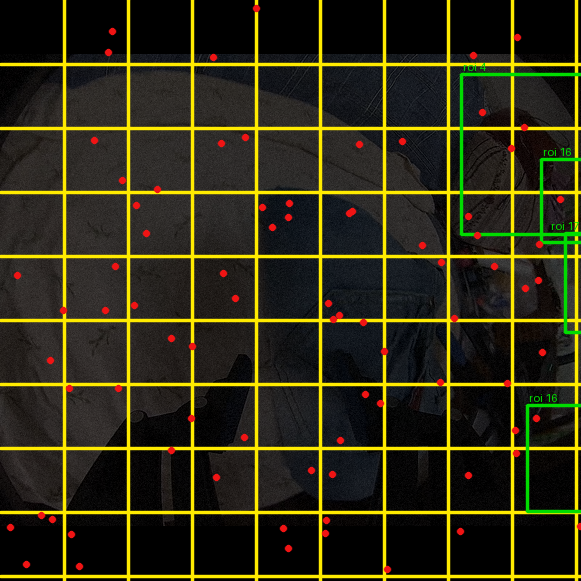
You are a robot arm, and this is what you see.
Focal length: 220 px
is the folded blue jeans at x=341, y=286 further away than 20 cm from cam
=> no
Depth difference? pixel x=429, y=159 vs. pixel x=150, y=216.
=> 25.6 cm
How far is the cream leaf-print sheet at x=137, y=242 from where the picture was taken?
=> 12.7 cm
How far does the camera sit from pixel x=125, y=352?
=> 10.9 cm
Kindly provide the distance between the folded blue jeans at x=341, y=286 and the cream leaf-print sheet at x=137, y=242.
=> 14.4 cm
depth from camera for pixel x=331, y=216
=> 14.7 cm
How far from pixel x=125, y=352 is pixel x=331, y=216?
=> 16.4 cm
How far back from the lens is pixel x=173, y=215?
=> 14.5 cm
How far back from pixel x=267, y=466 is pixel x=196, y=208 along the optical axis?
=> 2.1 cm
